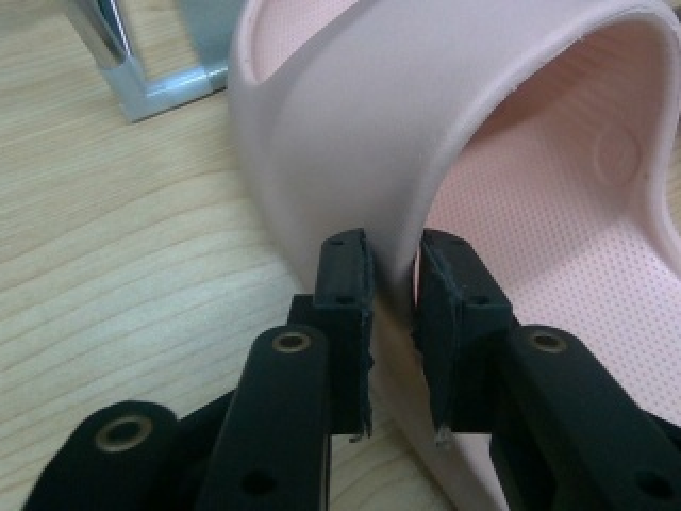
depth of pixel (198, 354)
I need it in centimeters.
The depth is 15.1 centimeters.
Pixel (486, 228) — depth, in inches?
Approximately 6.5 inches.
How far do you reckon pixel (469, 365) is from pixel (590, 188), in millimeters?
Around 113 millimeters, point to point.
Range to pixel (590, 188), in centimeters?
It's 15.9 centimeters away.
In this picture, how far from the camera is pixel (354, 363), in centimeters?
7.9 centimeters from the camera.
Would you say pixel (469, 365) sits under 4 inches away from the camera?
Yes.
